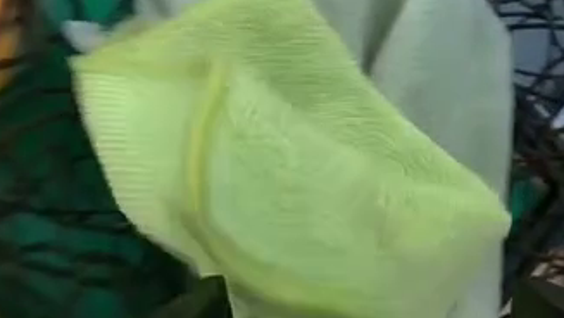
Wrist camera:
Query: Need depth of the spot at pixel column 181, row 220 from the camera.
1. 18.6 cm 2. 39.7 cm 3. 84.6 cm
Result: 1.
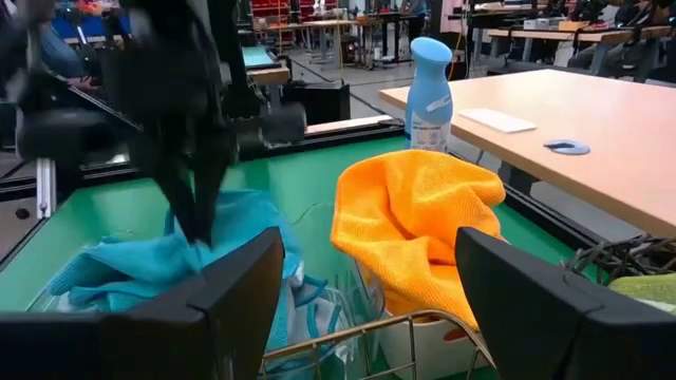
Query: Need depth of the spot at pixel column 437, row 91 from the camera.
1. 41.4 cm 2. 19.4 cm 3. 88.4 cm 4. 9.1 cm
Result: 1.
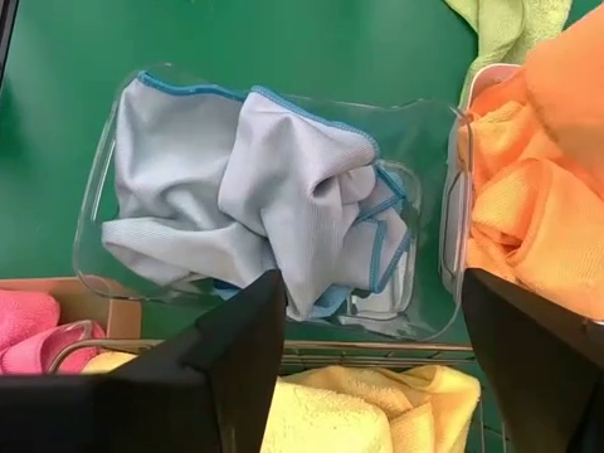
Query: Need depth of the spot at pixel column 55, row 93 from the camera.
1. 42.0 cm 2. 179.3 cm 3. 86.8 cm 4. 370.3 cm
Result: 1.
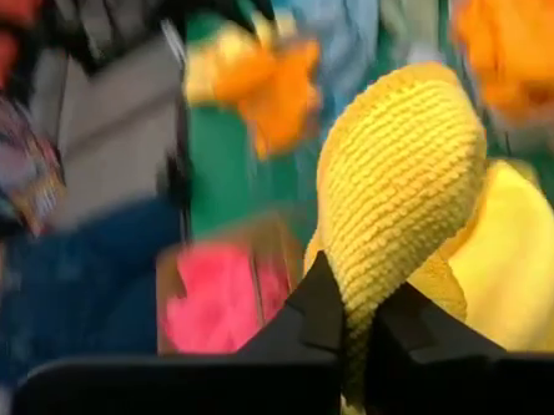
Query: Need depth of the spot at pixel column 399, row 85 from the camera.
1. 7.7 cm 2. 4.3 cm
Result: 1.
